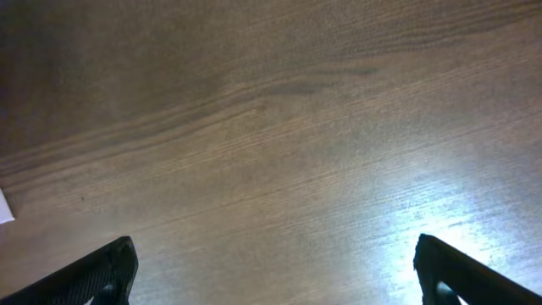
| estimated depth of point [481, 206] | 9.4 in. |
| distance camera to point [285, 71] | 9.3 in. |
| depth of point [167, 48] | 9.4 in. |
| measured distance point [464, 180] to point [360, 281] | 5.1 in. |
